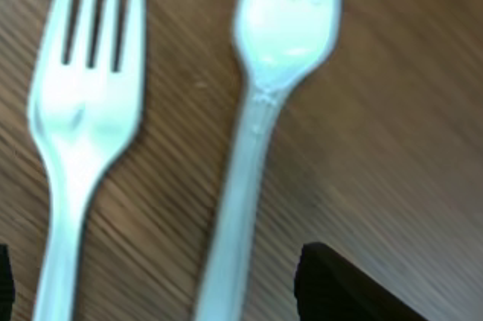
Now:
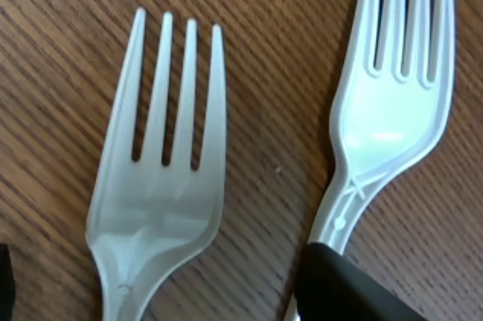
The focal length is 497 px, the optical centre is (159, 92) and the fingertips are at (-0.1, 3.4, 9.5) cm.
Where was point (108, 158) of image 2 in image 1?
[44, 65]
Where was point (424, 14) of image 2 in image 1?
out of view
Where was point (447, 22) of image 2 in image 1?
out of view
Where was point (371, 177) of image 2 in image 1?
[277, 84]
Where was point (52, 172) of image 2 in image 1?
[7, 88]
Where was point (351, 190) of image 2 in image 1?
[262, 98]
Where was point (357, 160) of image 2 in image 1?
[262, 70]
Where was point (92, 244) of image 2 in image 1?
[38, 141]
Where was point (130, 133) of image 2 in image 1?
[61, 44]
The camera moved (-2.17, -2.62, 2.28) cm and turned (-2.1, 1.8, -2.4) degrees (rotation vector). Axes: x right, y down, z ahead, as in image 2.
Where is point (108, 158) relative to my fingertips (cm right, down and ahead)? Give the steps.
Match in image 1: (44, 65)
Lens distortion: small
Without the rotation = (44, 65) rotated by (2.1, -1.8, 2.4) degrees = (29, 41)
Shift in y = 41 − 158 = -117 px
Pixels from centre = 41 − 92 = -51 px
Depth = (focal length × move down − pixels from centre × move ahead) / shift = (497 × (-2.62) − (-51) × 2.28) / (-117) = (-1302.14 − (-116.28)) / (-117) = -1185.86 / (-117) = 10.1 cm
Right of the camera = (x − centre x) × depth / focal length = (108 − 159) × 10.1 / 497 = -1.0 cm
Down from the camera = (y − centre y) × depth / focal length = (158 − 92) × 10.1 / 497 = 1.3 cm
From the fingertips = (right, down, depth) − fingertips = (-1.0, 1.3, 10.1) − (-0.1, 3.4, 9.5) = (-0.9, -2.1, 0.6) cm
Between the fingers? maybe
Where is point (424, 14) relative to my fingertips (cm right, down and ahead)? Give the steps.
Match in image 1: out of view, so can't triangulate
Estimated depth ≈ 11.4 cm
Right of the camera = (x − centre x) × depth / focal length = (424 − 159) × 11.4 / 497 = 6.1 cm
Down from the camera = (y − centre y) × depth / focal length = (14 − 92) × 11.4 / 497 = -1.8 cm
From the fingertips = (right, down, depth) − fingertips = (6.1, -1.8, 11.4) − (-0.1, 3.4, 9.5) = (6.2, -5.2, 1.9) cm
Between the fingers? no
